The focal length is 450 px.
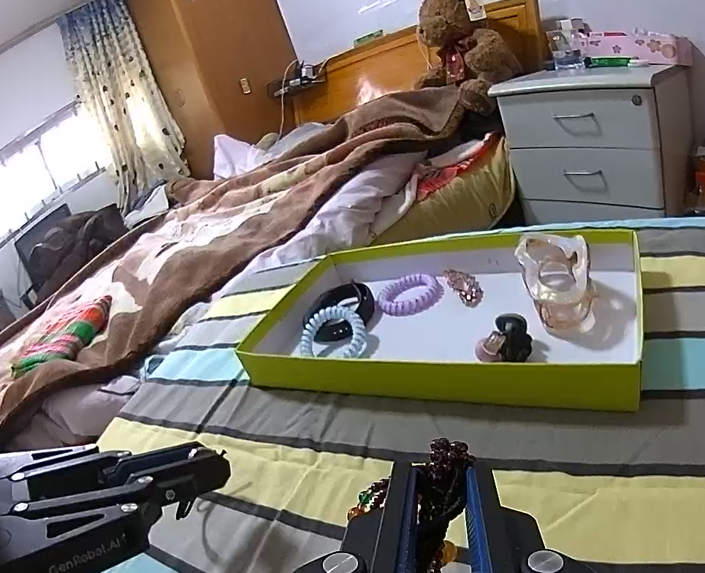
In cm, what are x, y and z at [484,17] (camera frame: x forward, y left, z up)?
(107.6, -32.2, 78.1)

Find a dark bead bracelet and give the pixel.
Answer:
[446, 465]

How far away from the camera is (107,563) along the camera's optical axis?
0.126m

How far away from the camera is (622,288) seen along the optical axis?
0.277 meters

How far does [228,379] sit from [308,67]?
2.036m

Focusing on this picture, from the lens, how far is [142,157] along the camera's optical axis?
2605 mm

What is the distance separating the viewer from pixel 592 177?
913mm

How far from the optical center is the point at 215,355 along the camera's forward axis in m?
0.422

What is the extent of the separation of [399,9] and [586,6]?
32.10 inches

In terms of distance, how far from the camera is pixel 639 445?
0.561ft

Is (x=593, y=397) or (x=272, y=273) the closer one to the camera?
(x=593, y=397)

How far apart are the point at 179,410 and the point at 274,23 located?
7.883 ft

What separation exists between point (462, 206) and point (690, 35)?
86.7cm

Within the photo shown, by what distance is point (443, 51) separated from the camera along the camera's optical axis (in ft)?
4.005

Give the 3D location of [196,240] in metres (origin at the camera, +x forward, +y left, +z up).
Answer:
(1.199, 0.433, 0.138)

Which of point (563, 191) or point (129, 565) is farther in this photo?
point (563, 191)

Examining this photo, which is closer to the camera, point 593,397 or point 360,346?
point 593,397

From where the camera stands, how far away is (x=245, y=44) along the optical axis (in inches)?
83.02
